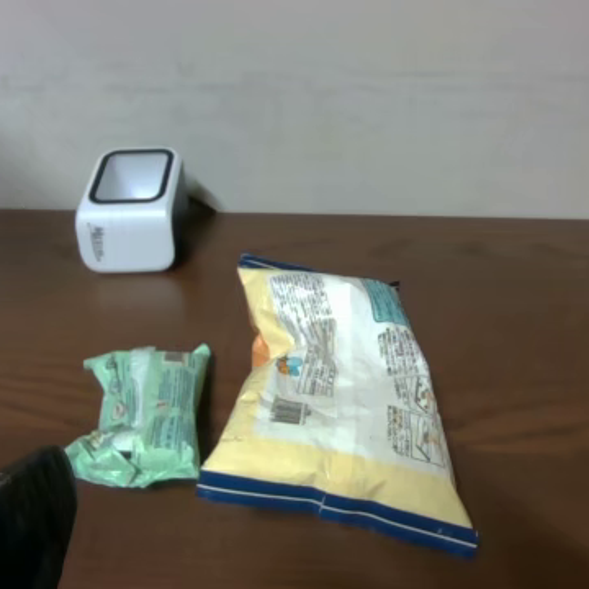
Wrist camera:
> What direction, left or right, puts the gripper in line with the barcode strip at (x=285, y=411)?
left
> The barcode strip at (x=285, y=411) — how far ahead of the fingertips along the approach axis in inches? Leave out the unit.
5.7
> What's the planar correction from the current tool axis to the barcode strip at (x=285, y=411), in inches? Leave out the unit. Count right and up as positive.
(-1.0, -3.7)
